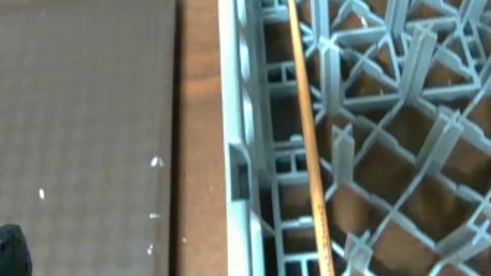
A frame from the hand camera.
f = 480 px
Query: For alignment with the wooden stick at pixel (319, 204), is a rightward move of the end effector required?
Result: yes
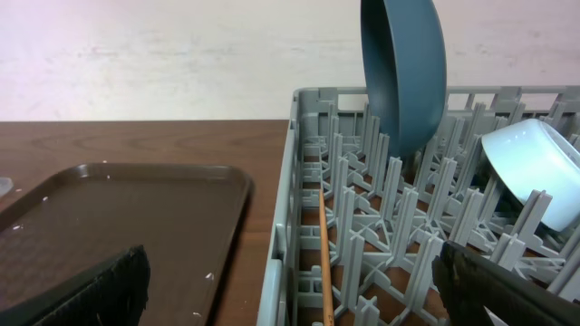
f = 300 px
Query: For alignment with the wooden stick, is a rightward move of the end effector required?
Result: yes
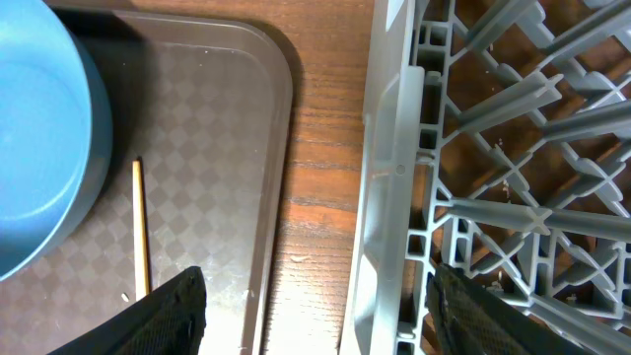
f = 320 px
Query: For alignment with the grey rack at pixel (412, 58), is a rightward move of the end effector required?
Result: yes
